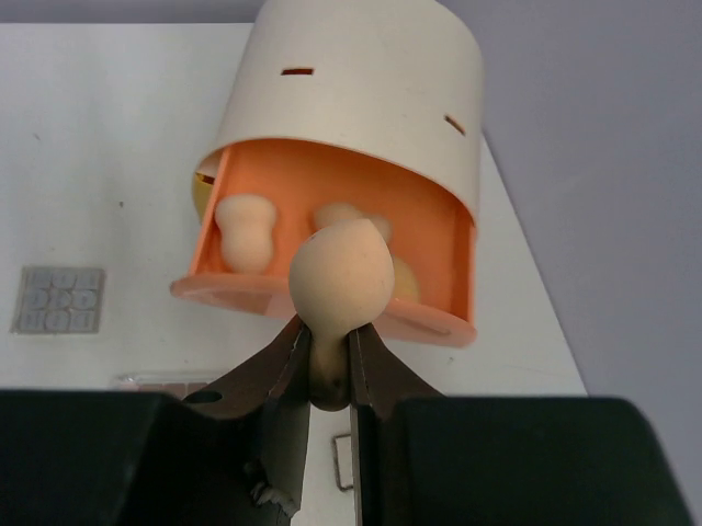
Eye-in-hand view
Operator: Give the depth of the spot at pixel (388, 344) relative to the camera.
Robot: Approx. 49.1 centimeters
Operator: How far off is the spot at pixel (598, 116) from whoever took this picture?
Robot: Approx. 45.8 centimeters
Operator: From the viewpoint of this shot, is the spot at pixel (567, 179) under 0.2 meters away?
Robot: No
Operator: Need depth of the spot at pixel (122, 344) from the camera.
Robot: Approx. 42.0 centimeters
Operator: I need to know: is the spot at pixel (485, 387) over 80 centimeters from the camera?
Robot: No
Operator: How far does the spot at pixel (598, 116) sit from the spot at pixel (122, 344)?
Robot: Approx. 54.8 centimeters
